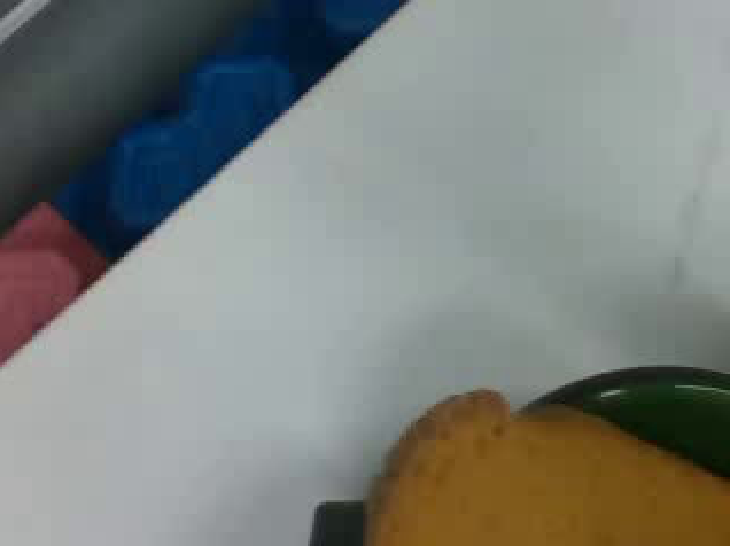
Depth difference? pixel <92, 223> vs. pixel <237, 503>.
a: 118 mm
b: 63 mm
c: 34 mm
d: 219 mm
d: 219 mm
Could you figure out which of pixel <230, 384> and pixel <152, 209> is farther away?
a: pixel <152, 209>
b: pixel <230, 384>
a: pixel <152, 209>
Depth reading at pixel <451, 102>?
a: 487 mm
b: 283 mm
a: 487 mm
So how far is pixel <152, 209> from pixel <92, 223>?
a: 67 mm
b: 30 mm
b: 30 mm
From the camera, how far is pixel <685, 209>?
a: 220 mm
b: 474 mm
c: 696 mm
d: 323 mm
b: 474 mm
Depth of pixel <233, 466> from the viewer?
a: 123 mm
b: 236 mm
c: 453 mm
d: 872 mm
c: 453 mm
What is the Euclidean distance between pixel <451, 102> and pixel <685, 209>?
a: 60 mm
b: 40 mm
c: 90 mm
d: 135 mm
c: 90 mm
